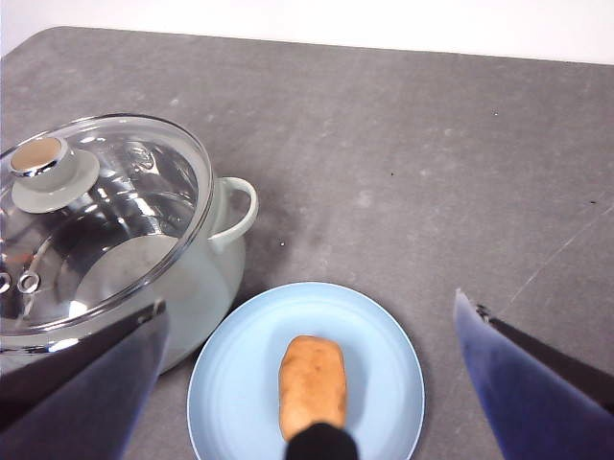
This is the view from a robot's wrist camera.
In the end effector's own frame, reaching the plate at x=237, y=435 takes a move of 6 centimeters to the left, 22 centimeters down and 16 centimeters forward.
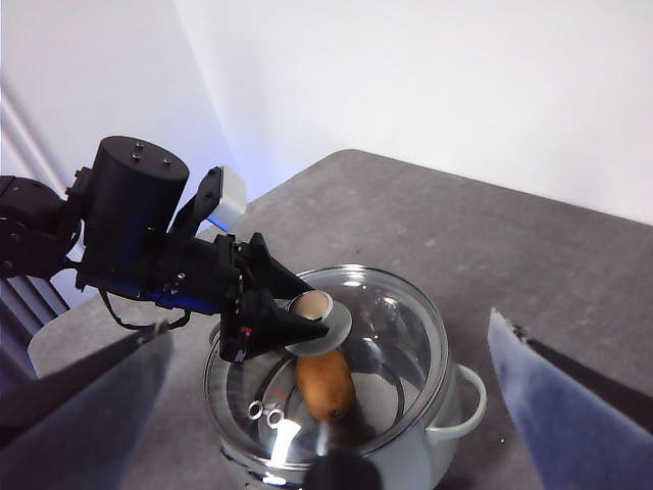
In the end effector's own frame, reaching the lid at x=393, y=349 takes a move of 7 centimeters to the right, 23 centimeters down and 33 centimeters forward.
